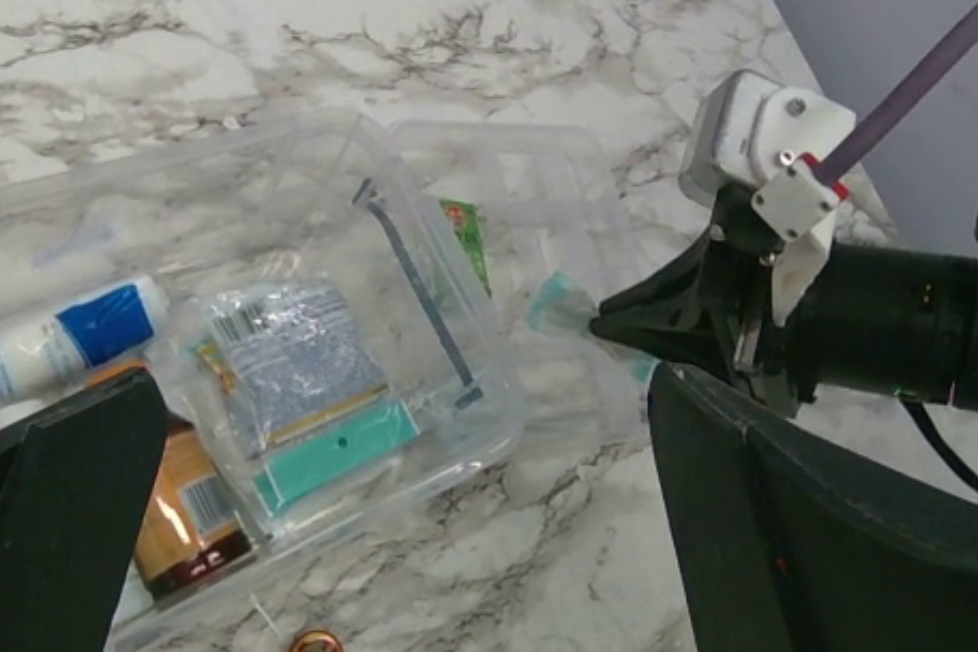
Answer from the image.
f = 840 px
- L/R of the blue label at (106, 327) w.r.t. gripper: left
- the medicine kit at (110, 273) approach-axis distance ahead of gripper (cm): 19.1
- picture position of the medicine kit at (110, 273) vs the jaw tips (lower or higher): higher
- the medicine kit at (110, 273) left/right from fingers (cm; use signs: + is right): -15.9
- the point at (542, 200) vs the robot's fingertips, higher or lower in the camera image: higher
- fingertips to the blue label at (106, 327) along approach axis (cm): 14.5
